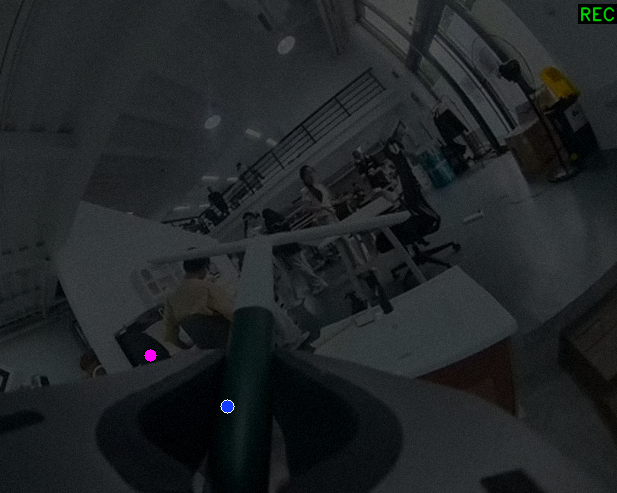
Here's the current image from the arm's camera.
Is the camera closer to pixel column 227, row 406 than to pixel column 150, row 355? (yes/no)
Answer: Yes
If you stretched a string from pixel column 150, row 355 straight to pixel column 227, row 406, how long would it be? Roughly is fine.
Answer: Around 2.6 m
